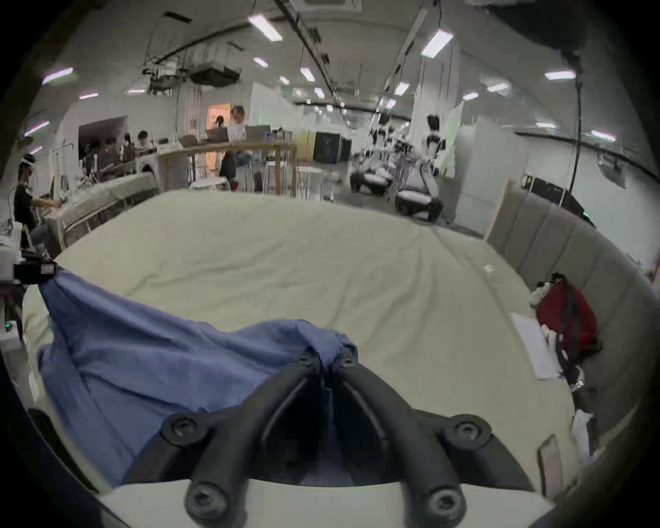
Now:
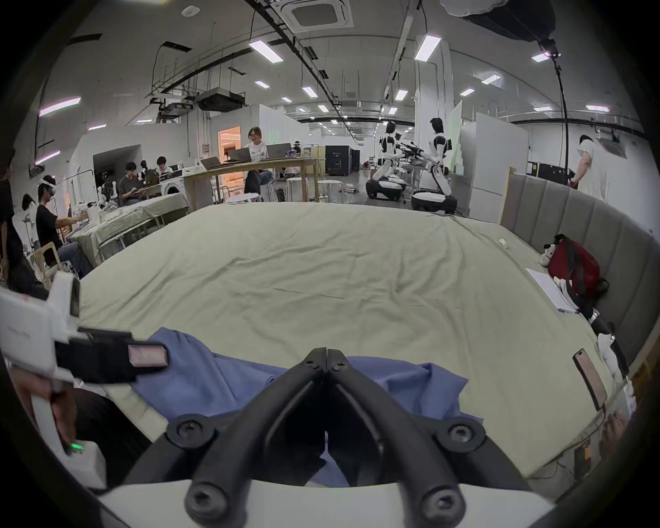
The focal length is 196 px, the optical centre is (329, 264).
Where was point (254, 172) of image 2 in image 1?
[232, 153]
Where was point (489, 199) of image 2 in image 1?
[478, 208]
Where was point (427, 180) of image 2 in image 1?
[415, 179]
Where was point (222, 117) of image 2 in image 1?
[214, 92]
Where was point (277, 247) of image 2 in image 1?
[197, 261]
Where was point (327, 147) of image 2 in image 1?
[318, 134]
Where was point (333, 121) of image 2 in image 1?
[329, 107]
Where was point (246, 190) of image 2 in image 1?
[221, 172]
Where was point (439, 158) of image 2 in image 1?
[430, 157]
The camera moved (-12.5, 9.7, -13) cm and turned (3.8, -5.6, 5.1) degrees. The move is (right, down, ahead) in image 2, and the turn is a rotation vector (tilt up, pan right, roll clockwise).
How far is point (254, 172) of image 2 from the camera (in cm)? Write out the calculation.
Match in image 1: (232, 153)
Lens distortion: too large to triangulate
Depth ≈ 243.4 cm
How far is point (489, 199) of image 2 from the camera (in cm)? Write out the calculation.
Match in image 1: (478, 208)
Lens distortion: too large to triangulate
Depth ≈ 228.4 cm
